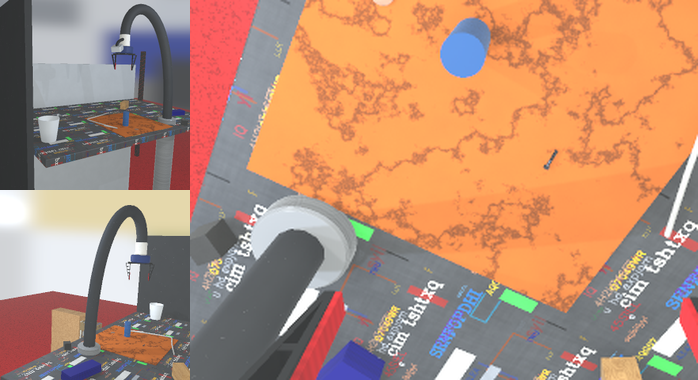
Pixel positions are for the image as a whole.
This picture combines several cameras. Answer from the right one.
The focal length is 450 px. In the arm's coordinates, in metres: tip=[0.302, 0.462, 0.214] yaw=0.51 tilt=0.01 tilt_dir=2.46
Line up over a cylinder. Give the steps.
Cylinder: at (466, 48)
Spot straight below the gripper: (514, 58)
Gap right in the image ≈ -0.029 m
Gap up in the image ≈ 0.022 m
Image right, in the arm's axes = (cos(yaw), sin(yaw)) = (cos(0.51), sin(0.51)) = (0.873, 0.488)
Image up, in the arm's axes = (-sin(yaw), cos(yaw)) = (-0.488, 0.873)
Move = gap right · image right + gap up · image up = -0.029 · (0.873, 0.488) + 0.022 · (-0.488, 0.873) = (-0.036, 0.005) m
New position = tip + move = (0.302, 0.462) + (-0.036, 0.005) = (0.266, 0.467) m
Distance to move = √((-0.036)² + 0.005²) = 0.036 m
Lined up before the move (within 0.02 m)? 0.036 ≥ 0.02, so no
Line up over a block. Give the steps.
Block: at (211, 242)
Spot straight below the gripper: (514, 58)
Gap right in the image ≈ -0.268 m
Gap up in the image ≈ -0.161 m
Image right, in the arm's axes = (cos(yaw), sin(yaw)) = (cos(0.51), sin(0.51)) = (0.873, 0.488)
Image up, in the arm's axes = (-sin(yaw), cos(yaw)) = (-0.488, 0.873)
Move = gap right · image right + gap up · image up = -0.268 · (0.873, 0.488) + (-0.161) · (-0.488, 0.873) = (-0.155, -0.271) m
New position = tip + move = (0.302, 0.462) + (-0.155, -0.271) = (0.147, 0.191) m
Distance to move = √((-0.155)² + (-0.271)²) = 0.312 m
Lined up before the move (within 0.02 m)? 0.312 ≥ 0.02, so no
